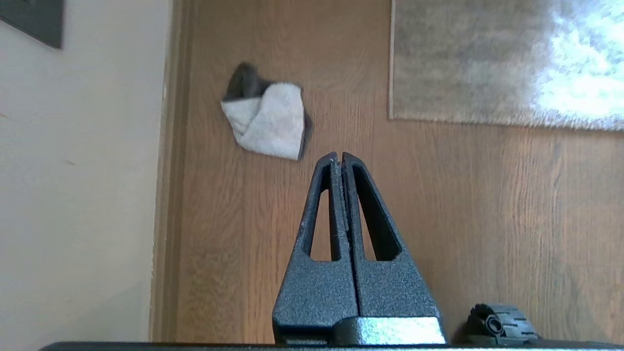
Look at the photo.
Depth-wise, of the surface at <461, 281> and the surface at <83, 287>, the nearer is the surface at <83, 287>.
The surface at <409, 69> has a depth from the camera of 63.3 centimeters.
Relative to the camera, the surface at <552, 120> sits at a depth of 63.1 centimeters.
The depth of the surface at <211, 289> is 62.6 centimeters.
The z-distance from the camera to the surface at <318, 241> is 62.8 centimeters.
